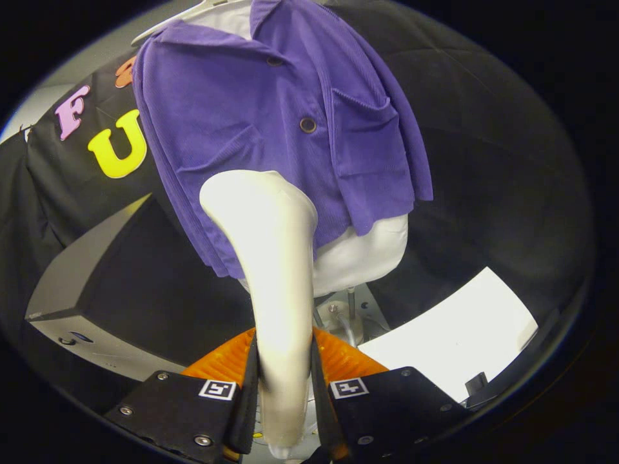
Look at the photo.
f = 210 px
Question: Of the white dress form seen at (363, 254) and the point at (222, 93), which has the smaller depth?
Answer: the point at (222, 93)

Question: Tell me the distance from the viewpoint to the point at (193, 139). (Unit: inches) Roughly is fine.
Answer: 9 inches

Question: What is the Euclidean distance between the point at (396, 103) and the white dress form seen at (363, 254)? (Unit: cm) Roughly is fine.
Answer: 30 centimetres

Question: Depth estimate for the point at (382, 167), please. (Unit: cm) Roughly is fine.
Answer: 30 centimetres

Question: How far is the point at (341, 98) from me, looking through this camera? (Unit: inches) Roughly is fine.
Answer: 9 inches

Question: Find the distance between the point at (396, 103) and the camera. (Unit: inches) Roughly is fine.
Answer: 10 inches

